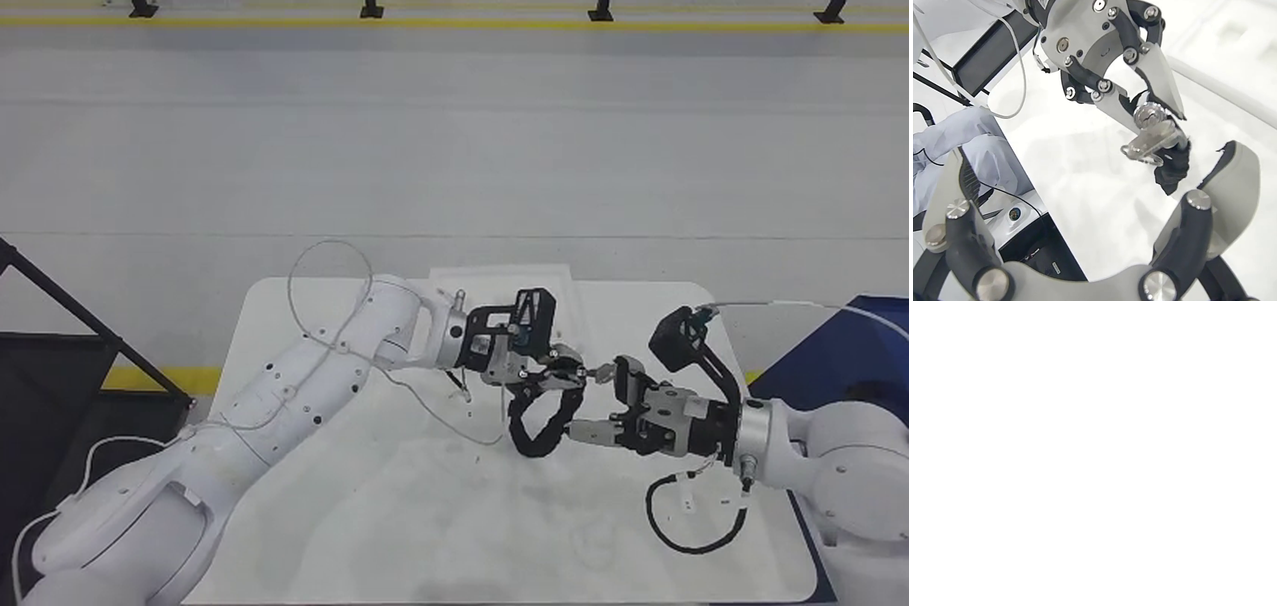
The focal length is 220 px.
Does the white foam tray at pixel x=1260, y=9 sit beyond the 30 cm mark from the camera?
yes
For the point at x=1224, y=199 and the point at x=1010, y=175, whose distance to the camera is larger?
the point at x=1010, y=175
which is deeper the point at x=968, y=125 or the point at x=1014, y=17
the point at x=1014, y=17
